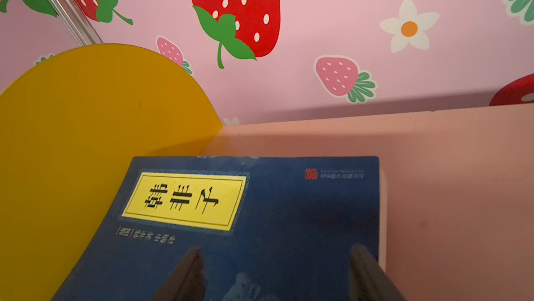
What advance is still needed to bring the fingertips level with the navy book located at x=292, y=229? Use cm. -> Around 2.9 cm.
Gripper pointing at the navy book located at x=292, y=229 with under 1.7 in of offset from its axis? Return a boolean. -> True
